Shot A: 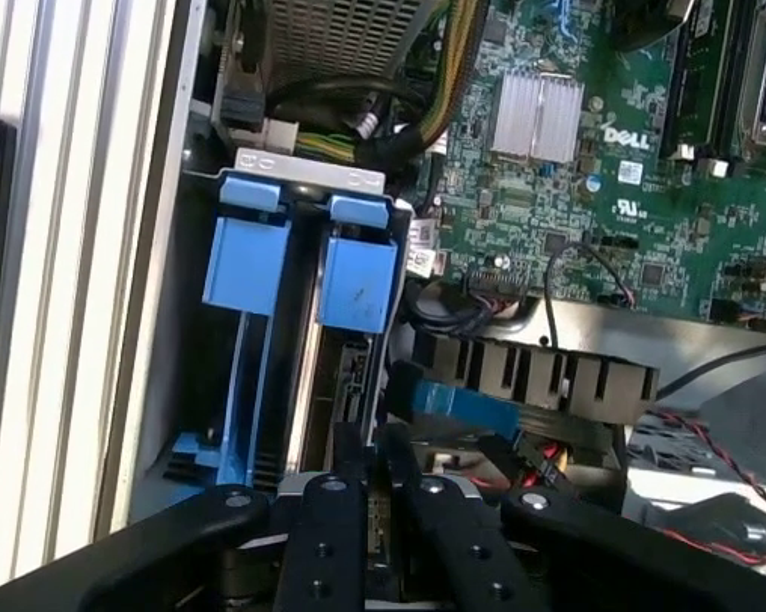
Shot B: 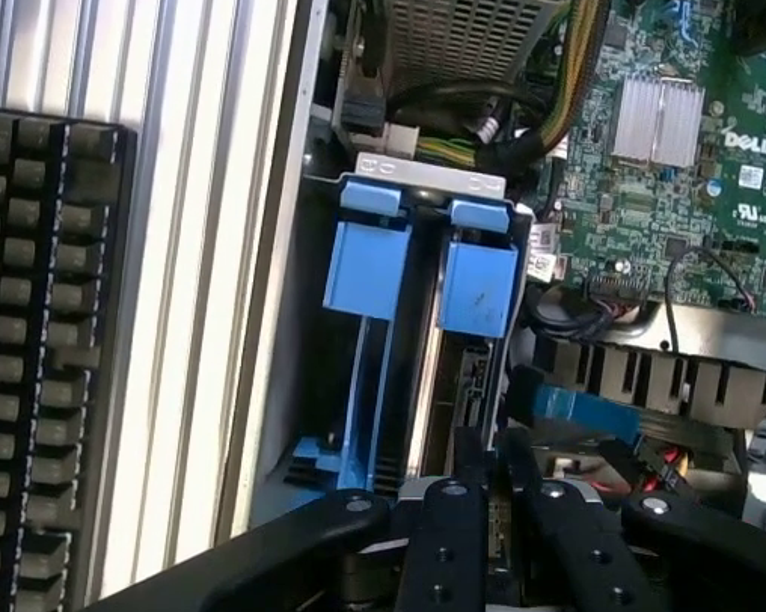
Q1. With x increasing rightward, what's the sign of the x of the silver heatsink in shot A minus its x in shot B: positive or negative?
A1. negative

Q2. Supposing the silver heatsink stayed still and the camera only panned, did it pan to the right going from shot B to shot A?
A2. yes

